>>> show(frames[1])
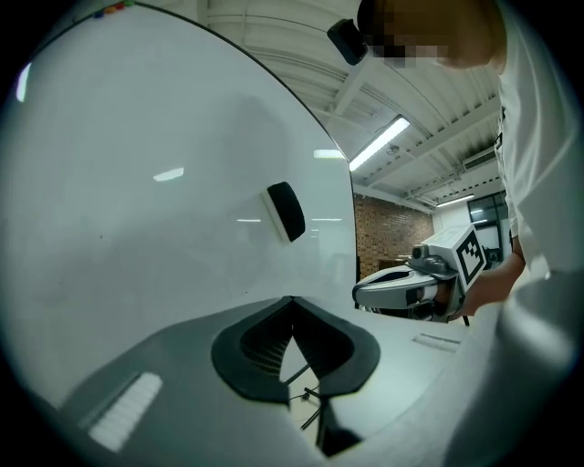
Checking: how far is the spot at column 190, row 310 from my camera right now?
15 centimetres

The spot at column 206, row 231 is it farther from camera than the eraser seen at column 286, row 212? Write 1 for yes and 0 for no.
0

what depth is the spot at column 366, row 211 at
248 centimetres

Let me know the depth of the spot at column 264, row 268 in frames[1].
25 centimetres

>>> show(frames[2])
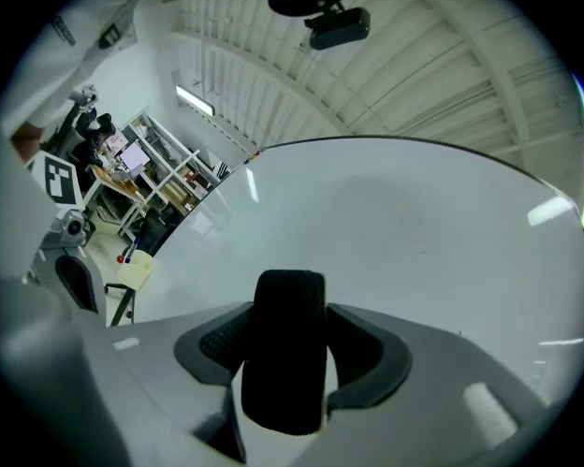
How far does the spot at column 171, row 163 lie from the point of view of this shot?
316 centimetres

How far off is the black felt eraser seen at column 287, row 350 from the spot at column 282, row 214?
21 centimetres

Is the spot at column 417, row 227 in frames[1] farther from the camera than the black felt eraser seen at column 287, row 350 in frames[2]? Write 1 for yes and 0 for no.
1

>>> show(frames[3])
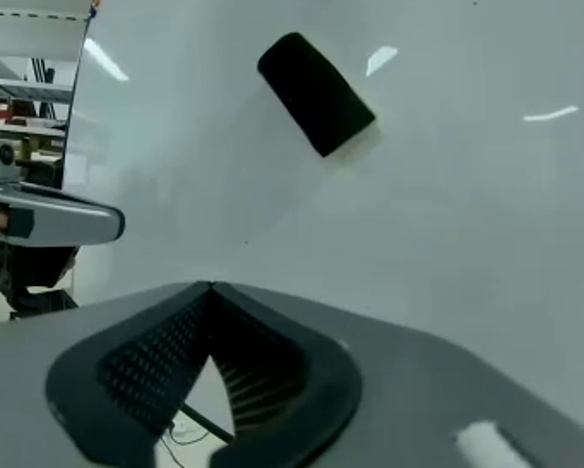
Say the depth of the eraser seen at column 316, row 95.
21 centimetres

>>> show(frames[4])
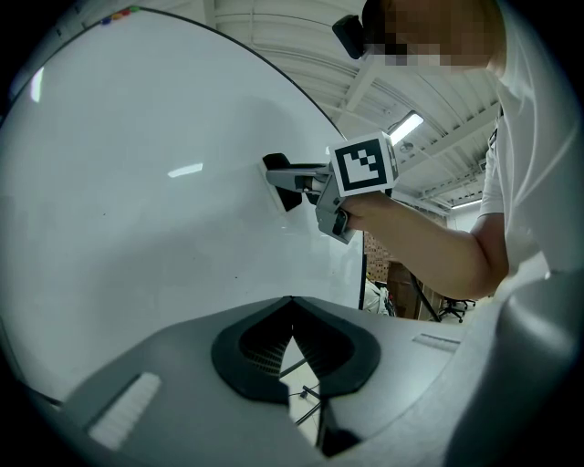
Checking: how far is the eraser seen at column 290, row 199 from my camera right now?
28 centimetres

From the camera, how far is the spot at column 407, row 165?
176 centimetres

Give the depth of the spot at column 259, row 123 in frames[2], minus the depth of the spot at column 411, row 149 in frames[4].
158 centimetres

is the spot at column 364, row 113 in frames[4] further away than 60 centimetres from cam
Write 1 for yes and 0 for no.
1

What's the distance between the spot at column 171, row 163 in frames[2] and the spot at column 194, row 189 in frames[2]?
251 centimetres

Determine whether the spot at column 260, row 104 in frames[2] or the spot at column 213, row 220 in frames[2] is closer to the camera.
The spot at column 213, row 220 in frames[2]

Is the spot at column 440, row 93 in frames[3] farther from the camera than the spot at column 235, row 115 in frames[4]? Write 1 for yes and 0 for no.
0

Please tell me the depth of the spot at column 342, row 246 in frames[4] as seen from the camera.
48 centimetres

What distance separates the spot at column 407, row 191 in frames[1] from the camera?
251 centimetres

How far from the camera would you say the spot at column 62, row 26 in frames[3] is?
186 centimetres

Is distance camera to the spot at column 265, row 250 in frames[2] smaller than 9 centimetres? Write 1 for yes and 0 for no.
0

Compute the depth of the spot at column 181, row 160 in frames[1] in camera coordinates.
15 centimetres

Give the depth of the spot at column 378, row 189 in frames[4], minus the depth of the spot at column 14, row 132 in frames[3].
-120 centimetres

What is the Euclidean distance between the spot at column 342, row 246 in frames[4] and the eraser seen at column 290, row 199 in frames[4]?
30 centimetres

